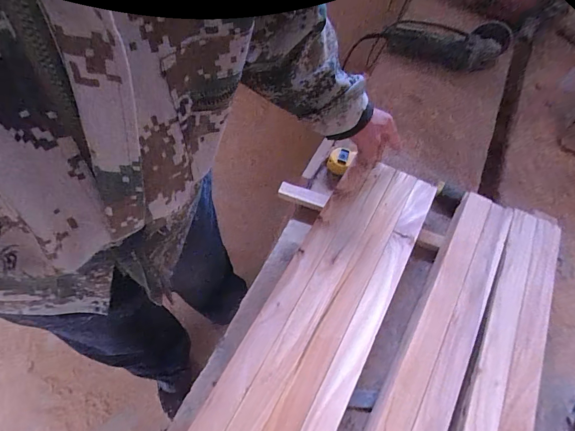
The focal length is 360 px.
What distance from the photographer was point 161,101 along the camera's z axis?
0.264m

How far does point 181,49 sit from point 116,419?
4.026 ft

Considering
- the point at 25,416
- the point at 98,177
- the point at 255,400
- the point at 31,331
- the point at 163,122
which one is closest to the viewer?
the point at 98,177

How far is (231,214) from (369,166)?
0.850 m

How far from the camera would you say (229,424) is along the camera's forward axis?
0.438m

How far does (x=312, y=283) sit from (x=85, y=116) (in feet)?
1.301

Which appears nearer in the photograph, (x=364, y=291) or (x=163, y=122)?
(x=163, y=122)

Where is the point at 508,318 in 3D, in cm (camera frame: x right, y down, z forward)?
(34.1, 15.8, 55.6)

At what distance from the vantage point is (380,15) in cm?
96.7

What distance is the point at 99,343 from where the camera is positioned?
68.6 centimetres

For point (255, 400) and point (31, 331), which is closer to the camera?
point (255, 400)

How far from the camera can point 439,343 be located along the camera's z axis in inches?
20.55

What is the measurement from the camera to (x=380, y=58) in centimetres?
95.2

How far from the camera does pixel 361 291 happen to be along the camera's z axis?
544 millimetres

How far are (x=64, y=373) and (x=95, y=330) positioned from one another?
2.297ft

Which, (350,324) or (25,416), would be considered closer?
(350,324)

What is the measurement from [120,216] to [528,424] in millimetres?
571

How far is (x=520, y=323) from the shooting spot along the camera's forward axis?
0.556 m

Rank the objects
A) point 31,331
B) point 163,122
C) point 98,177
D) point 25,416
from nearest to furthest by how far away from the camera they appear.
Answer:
1. point 98,177
2. point 163,122
3. point 25,416
4. point 31,331

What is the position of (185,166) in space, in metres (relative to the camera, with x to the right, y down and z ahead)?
(-0.089, -0.043, 0.316)

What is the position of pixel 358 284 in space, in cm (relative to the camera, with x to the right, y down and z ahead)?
(10.8, 10.5, 55.1)

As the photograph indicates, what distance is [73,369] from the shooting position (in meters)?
1.170

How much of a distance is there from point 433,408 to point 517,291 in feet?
0.794
